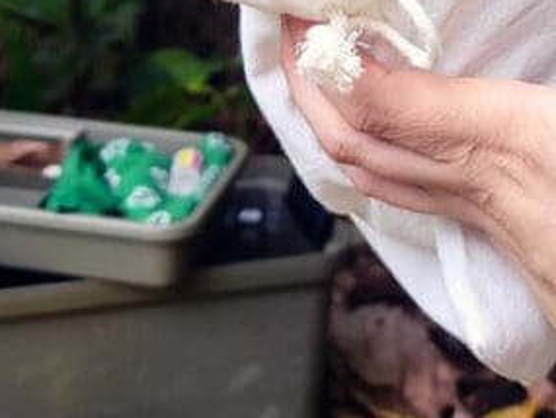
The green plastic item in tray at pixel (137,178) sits 4.1 feet from the camera.
